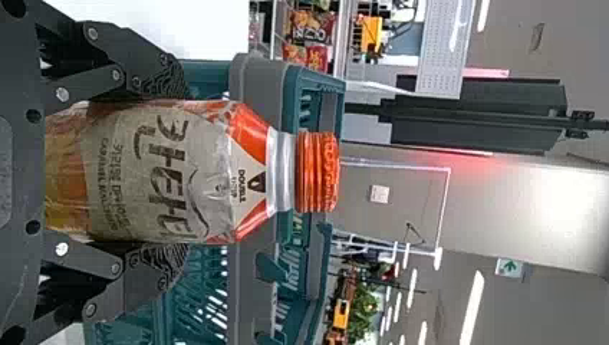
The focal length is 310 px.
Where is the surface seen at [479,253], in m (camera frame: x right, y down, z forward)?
(1.235, 0.584, 2.189)

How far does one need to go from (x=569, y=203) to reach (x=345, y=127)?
1.54 metres

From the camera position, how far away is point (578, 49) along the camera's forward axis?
270.1 cm

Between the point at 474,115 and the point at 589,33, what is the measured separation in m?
2.26

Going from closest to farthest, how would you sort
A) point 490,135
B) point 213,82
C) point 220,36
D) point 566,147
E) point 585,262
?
point 213,82 < point 220,36 < point 490,135 < point 585,262 < point 566,147

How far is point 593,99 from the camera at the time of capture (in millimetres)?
2413

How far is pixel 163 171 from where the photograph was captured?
13.2cm

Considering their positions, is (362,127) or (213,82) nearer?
(213,82)

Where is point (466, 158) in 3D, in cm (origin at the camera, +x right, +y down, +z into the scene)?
(109.1, -8.4, 209.4)

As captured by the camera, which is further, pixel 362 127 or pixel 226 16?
pixel 362 127

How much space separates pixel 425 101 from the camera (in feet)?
4.62

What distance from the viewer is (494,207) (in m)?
2.11

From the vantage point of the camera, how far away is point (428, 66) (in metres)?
1.38

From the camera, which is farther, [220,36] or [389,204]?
[389,204]

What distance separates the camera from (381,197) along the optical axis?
89.58 inches

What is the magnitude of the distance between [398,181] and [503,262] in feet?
5.89

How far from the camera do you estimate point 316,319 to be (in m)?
0.58

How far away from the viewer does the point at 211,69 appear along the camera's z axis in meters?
0.27

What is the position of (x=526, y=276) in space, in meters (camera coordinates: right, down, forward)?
(2.161, 1.028, 3.001)

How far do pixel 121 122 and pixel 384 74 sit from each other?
2.06 metres

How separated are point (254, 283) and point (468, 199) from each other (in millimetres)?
2194

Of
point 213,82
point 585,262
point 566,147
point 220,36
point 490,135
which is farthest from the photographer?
point 566,147

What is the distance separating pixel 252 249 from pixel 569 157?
113.64 inches
